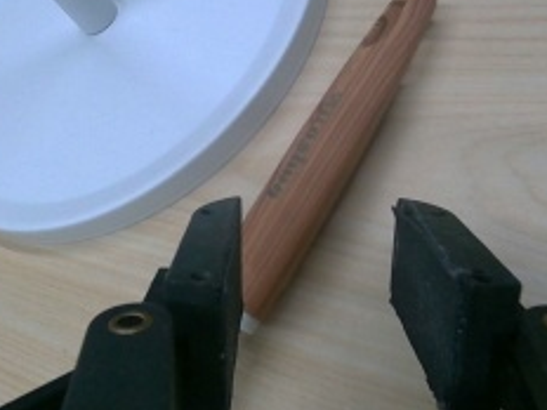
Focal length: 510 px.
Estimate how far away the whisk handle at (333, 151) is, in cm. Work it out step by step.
Actual size ≈ 2.0 cm
Opposite edges: (300, 131), (358, 166)
Apparent size = sqrt((358 - 300)^2 + (166 - 131)^2) = 68 px
Distance from the camera = focal length * actual size / apparent size = 510 * 2.0 / 68 = 15.0 cm
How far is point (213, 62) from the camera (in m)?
0.19
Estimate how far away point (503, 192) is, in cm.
14.1
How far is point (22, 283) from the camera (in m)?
0.20
